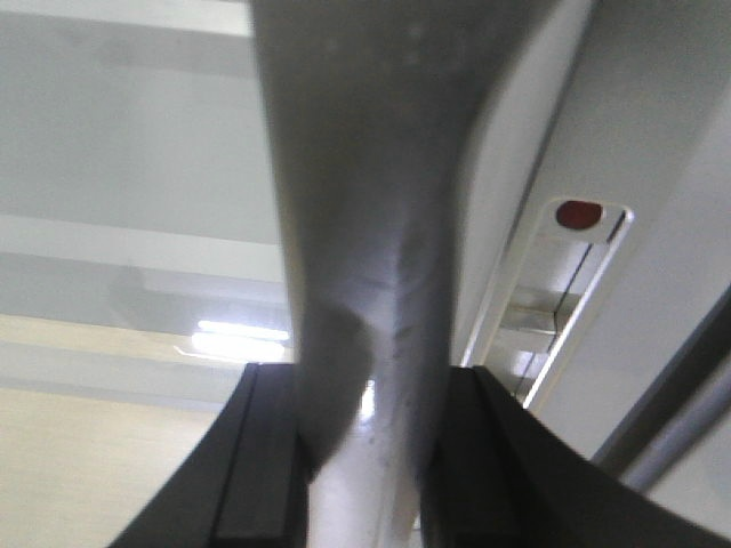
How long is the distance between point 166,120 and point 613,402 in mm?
181

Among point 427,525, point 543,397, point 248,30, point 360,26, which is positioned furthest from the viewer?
point 543,397

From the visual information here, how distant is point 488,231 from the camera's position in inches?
6.53

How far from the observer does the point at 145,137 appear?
19.7 centimetres

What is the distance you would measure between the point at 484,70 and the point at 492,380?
6.2 centimetres

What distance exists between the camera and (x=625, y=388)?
0.192 metres

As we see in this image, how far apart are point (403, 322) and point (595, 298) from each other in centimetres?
12.1

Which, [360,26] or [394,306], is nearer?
[360,26]

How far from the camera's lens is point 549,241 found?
6.29 inches

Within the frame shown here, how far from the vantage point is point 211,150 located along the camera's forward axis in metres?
0.198

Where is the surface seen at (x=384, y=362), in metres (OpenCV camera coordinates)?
(0.002, 0.013, 0.072)

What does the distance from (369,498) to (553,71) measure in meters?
0.097

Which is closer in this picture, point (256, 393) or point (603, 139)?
point (256, 393)

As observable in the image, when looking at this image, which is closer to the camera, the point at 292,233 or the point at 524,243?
the point at 292,233

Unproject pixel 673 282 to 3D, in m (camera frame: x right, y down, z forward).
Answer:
(0.086, 0.007, 0.160)

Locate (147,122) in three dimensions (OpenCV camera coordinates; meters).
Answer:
(-0.074, -0.046, 0.194)

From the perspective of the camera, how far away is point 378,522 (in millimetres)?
98

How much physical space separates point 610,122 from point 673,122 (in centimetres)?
1.3

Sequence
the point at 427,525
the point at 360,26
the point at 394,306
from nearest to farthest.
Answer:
1. the point at 360,26
2. the point at 394,306
3. the point at 427,525

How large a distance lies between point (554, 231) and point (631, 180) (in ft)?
0.077

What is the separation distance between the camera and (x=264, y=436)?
3.26 inches

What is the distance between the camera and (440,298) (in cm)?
6.8

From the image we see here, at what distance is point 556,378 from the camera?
195mm
